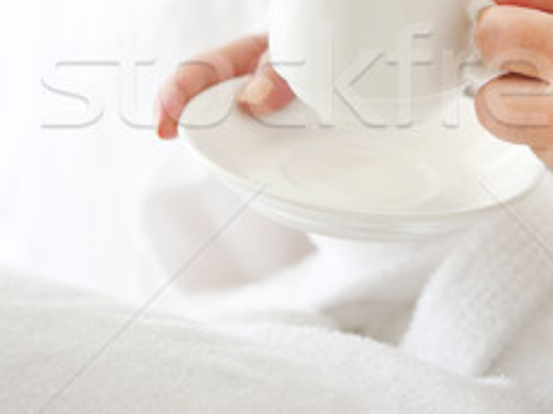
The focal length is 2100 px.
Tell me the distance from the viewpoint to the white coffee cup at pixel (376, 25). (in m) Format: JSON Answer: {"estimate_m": 0.80}
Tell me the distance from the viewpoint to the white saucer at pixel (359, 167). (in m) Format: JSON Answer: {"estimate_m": 0.90}
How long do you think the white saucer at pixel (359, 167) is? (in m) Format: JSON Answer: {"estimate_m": 0.14}
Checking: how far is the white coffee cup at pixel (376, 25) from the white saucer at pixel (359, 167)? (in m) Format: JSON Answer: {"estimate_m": 0.12}
